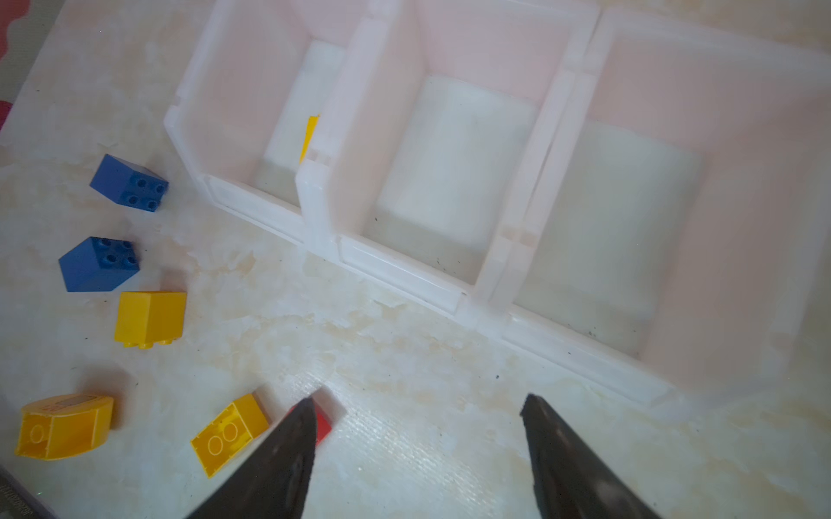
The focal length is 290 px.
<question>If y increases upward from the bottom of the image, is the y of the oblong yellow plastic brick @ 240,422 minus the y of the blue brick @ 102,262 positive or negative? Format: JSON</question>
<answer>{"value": "negative"}</answer>
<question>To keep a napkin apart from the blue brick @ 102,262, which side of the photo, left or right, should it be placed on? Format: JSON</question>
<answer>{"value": "right"}</answer>
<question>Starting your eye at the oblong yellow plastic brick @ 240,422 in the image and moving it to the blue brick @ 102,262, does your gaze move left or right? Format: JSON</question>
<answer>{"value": "left"}</answer>
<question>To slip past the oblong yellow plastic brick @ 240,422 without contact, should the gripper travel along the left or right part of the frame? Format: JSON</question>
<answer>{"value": "right"}</answer>
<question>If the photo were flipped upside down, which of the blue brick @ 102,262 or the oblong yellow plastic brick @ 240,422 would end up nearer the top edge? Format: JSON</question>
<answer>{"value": "the oblong yellow plastic brick"}</answer>
